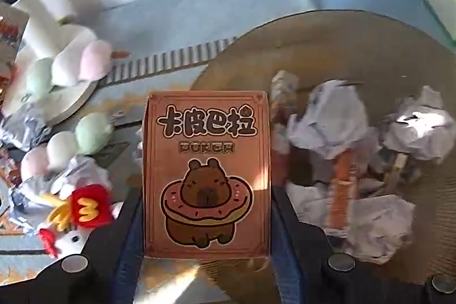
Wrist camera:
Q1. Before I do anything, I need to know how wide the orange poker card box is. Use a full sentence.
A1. The orange poker card box is roughly 3.9 centimetres across.

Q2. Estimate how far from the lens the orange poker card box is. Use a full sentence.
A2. From where the picture was taken, the orange poker card box is about 10.8 centimetres away.

